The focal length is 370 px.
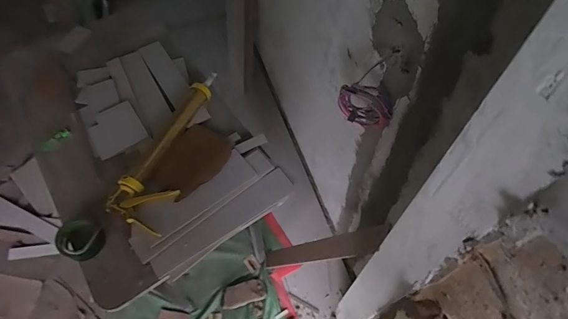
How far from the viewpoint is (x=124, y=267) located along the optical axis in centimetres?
86.6

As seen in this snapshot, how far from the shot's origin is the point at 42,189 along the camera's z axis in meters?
1.675

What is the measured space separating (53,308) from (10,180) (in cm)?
64.4

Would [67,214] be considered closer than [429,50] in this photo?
No

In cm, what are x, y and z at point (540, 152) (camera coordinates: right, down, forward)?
(18.7, -0.5, 26.6)

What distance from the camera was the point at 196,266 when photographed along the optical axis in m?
1.562

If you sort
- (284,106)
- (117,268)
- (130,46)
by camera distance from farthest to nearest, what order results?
(284,106), (130,46), (117,268)

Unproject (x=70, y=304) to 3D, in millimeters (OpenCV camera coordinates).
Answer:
(-873, 595, 1497)

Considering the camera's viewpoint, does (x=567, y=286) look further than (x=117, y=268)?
No

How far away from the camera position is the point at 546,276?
0.310m

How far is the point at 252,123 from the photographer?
208.0cm

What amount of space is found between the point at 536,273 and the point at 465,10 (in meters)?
0.346

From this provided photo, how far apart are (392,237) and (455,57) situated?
28.9cm

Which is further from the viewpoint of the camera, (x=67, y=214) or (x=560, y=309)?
(x=67, y=214)

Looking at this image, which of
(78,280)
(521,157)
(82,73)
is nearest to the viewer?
(521,157)

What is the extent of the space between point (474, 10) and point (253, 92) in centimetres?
173.6

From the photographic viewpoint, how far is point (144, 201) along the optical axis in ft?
2.947

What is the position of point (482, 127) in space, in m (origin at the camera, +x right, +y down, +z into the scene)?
(0.171, -0.028, 0.316)

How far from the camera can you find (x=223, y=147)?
3.334ft

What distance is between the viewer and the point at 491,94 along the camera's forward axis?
293 millimetres

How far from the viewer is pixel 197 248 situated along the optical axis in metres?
0.877

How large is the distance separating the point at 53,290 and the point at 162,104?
1.006 metres

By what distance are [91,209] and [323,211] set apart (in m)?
1.013
